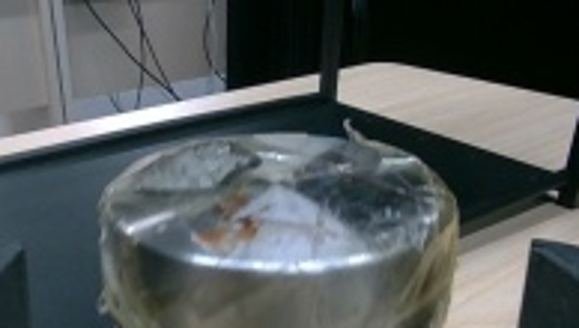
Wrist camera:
Between the spot at column 258, row 302 and the spot at column 153, row 7, the more distant from the lens is the spot at column 153, row 7.
Judging by eye, the spot at column 49, row 198 is 31.8 cm from the camera.
The 3D distance between the spot at column 1, row 79 and the spot at column 258, row 302 comes to 159.3 cm.
